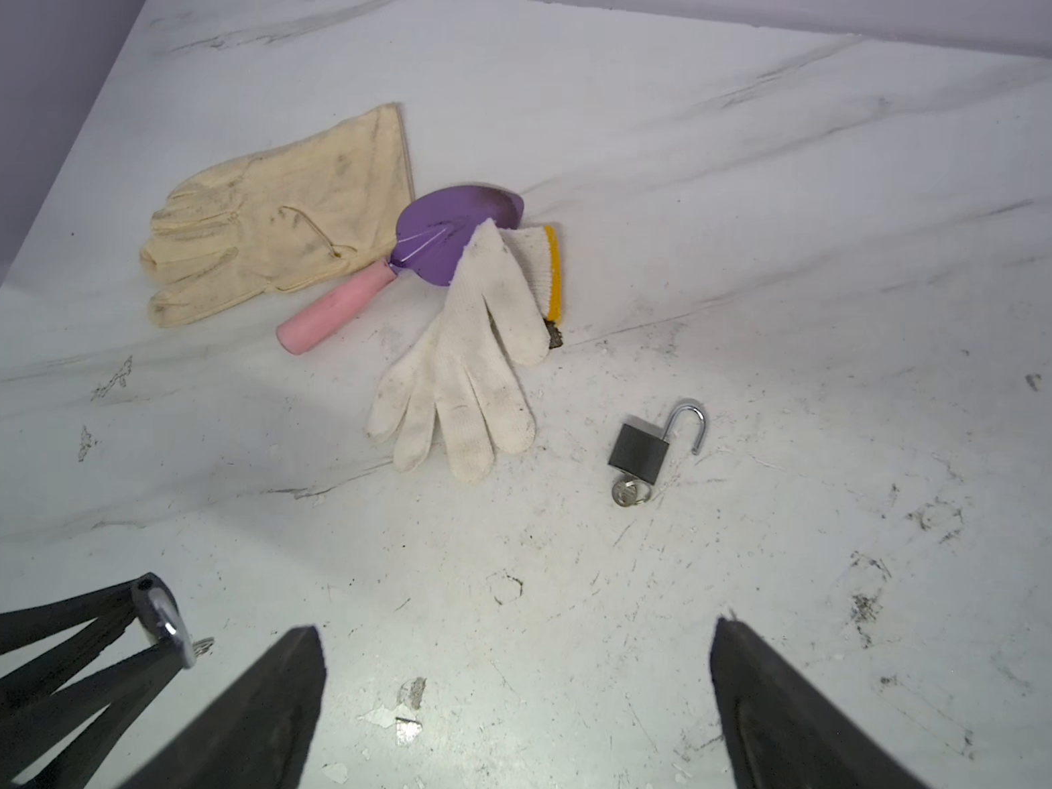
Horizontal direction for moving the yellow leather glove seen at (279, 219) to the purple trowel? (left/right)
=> Right
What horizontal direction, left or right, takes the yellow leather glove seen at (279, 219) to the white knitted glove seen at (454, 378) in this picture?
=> Right
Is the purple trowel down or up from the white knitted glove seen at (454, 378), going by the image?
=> Up
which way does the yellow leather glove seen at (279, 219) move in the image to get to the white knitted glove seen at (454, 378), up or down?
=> Down
